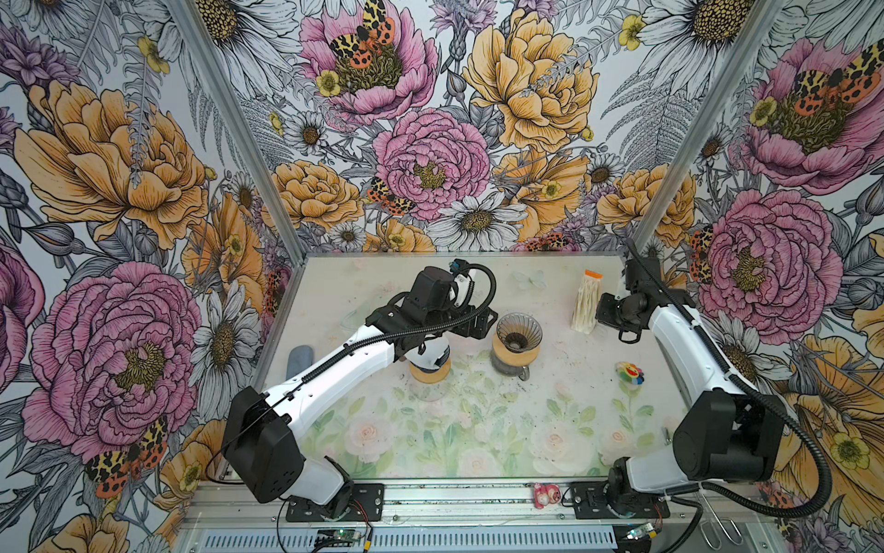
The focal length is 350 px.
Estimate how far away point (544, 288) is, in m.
1.155
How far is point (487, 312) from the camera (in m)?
0.685
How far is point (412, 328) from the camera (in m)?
0.560
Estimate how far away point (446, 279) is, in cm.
60.0
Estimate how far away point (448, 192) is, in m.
1.089
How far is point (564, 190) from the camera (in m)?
1.087
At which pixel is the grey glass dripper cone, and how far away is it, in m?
(522, 333), 0.897 m
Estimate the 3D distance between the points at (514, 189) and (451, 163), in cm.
21.5
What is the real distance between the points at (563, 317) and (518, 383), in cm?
32.8
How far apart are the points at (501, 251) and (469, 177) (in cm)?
33.4
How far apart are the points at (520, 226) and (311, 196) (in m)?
0.685
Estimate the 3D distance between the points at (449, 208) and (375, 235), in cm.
28.1
